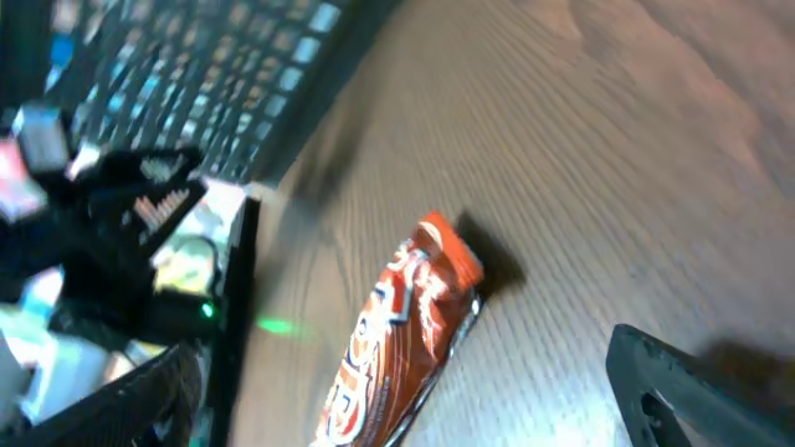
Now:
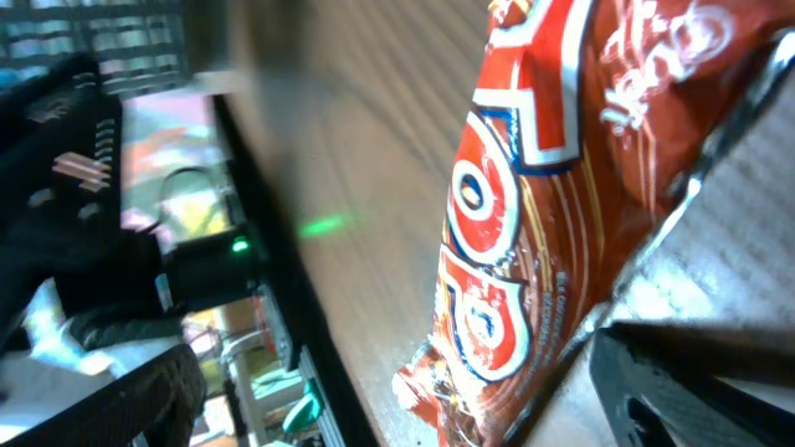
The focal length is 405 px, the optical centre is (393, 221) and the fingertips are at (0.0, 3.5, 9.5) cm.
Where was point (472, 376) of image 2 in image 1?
[330, 443]
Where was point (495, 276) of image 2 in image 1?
[359, 372]
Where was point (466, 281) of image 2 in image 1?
[346, 377]
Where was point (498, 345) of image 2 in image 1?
[349, 418]
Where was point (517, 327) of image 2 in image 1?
[361, 405]
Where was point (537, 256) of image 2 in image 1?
[379, 364]
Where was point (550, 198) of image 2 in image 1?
[391, 336]
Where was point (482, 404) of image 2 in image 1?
out of view
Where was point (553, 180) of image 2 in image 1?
[393, 327]
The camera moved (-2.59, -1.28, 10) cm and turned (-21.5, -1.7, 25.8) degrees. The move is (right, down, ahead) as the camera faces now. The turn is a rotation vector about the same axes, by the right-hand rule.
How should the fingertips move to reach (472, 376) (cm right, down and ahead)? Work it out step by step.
Same point in image 1: (330, 443)
Lens distortion: small
With the camera's turn undone = (330, 443) rotated by (21.5, 1.7, -25.8) degrees = (408, 278)
Shift in y = 278 - 376 = -98 px
Pixels from centre = 278 - 221 = 57 px
Depth = (focal length * move down - pixels from centre * move ahead) / shift = (405 * (-1.28) - 57 * 10) / (-98) = (-518.4 - 570) / (-98) = -1088.4 / (-98) = 11.1 cm
Right of the camera = (x - centre x) * depth / focal length = (472 - 393) * 11.1 / 405 = 2.2 cm
Down from the camera = (y - centre y) * depth / focal length = (376 - 221) * 11.1 / 405 = 4.2 cm
Offset = (right, down, depth) - fingertips = (2.2, 4.2, 11.1) - (0.0, 3.5, 9.5) = (2.2, 0.7, 1.6) cm
If I closed now, would that point be between the fingertips? maybe
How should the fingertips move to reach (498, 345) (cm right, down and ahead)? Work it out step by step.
Same point in image 1: (349, 418)
Lens distortion: small
With the camera's turn undone = (349, 418) rotated by (21.5, 1.7, -25.8) degrees = (414, 254)
Shift in y = 254 - 345 = -91 px
Pixels from centre = 254 - 221 = 33 px
Depth = (focal length * move down - pixels from centre * move ahead) / shift = (405 * (-1.28) - 33 * 10) / (-91) = (-518.4 - 330) / (-91) = -848.4 / (-91) = 9.3 cm
Right of the camera = (x - centre x) * depth / focal length = (498 - 393) * 9.3 / 405 = 2.4 cm
Down from the camera = (y - centre y) * depth / focal length = (345 - 221) * 9.3 / 405 = 2.8 cm
Offset = (right, down, depth) - fingertips = (2.4, 2.8, 9.3) - (0.0, 3.5, 9.5) = (2.4, -0.7, -0.2) cm
If I closed now, would that point be between the fingertips? maybe
